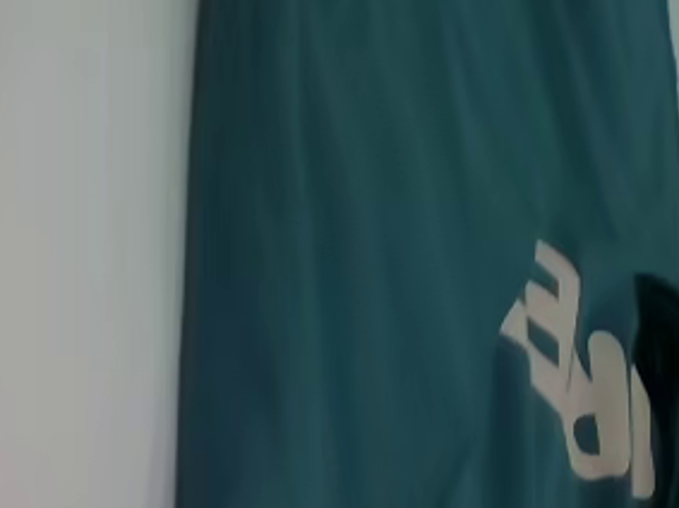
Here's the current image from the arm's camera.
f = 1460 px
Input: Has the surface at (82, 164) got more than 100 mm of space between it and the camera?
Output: Yes
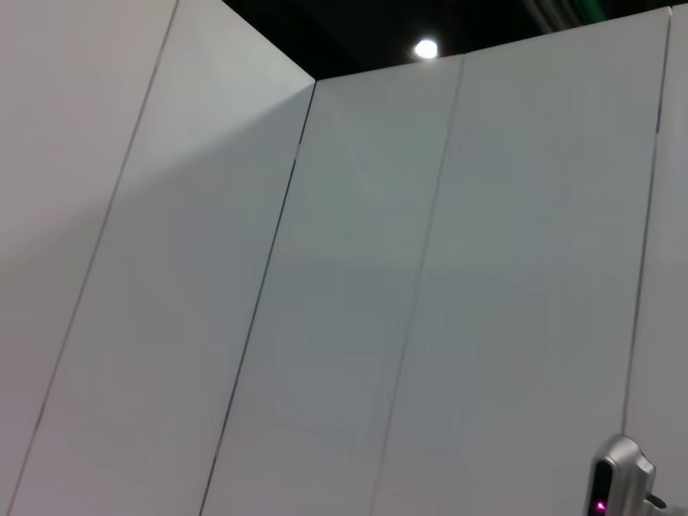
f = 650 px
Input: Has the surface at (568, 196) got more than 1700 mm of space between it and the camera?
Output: No
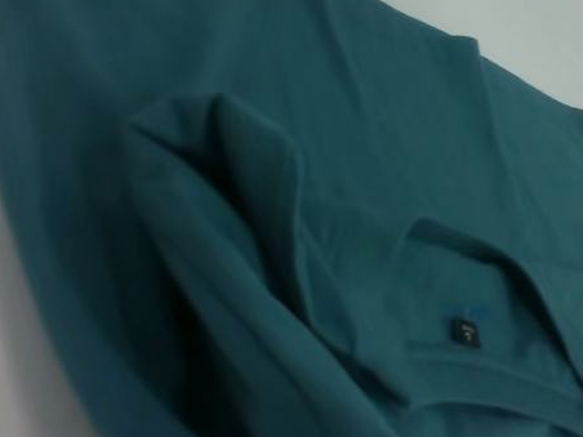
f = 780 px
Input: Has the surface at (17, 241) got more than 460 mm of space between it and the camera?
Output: No
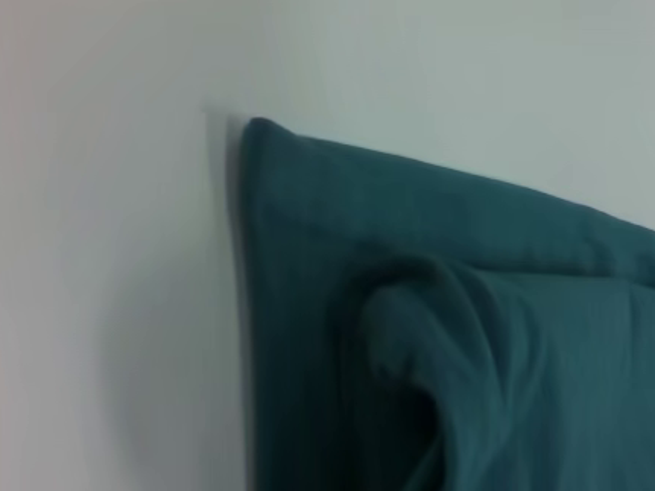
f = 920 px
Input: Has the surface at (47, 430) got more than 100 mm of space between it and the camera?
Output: Yes
